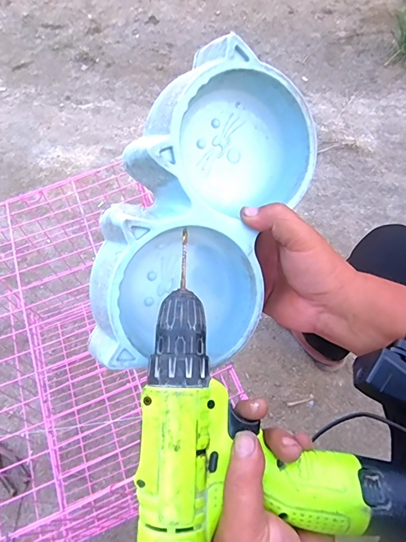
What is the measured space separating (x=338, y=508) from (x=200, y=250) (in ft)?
0.71

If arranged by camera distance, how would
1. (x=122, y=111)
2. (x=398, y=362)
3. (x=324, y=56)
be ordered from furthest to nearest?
(x=324, y=56), (x=122, y=111), (x=398, y=362)

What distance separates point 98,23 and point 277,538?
211.2 centimetres

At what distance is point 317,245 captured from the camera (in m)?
0.30

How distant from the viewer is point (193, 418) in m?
0.26

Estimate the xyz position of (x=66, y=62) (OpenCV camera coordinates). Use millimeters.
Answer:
(-586, -895, 1629)

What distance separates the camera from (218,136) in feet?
1.07

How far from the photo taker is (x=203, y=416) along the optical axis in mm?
266

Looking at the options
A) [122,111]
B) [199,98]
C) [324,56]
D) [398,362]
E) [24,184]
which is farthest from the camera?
[324,56]

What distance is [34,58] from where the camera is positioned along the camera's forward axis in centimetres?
164.6

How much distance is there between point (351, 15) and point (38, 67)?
4.504 feet

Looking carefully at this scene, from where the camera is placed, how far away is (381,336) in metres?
0.30

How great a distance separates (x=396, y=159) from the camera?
121.0 centimetres

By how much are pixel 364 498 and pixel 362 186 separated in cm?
108.2

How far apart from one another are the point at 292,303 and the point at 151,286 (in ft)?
0.41

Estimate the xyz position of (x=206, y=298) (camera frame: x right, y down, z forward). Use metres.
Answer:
(0.003, 0.025, 0.346)

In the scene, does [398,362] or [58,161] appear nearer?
[398,362]

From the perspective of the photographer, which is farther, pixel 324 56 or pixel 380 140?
pixel 324 56

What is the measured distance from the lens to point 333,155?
4.129ft

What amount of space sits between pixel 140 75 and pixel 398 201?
110.7cm

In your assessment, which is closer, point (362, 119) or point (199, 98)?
point (199, 98)

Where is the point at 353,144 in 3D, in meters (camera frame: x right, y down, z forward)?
(0.505, -0.425, 1.275)

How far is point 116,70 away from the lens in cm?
156.8
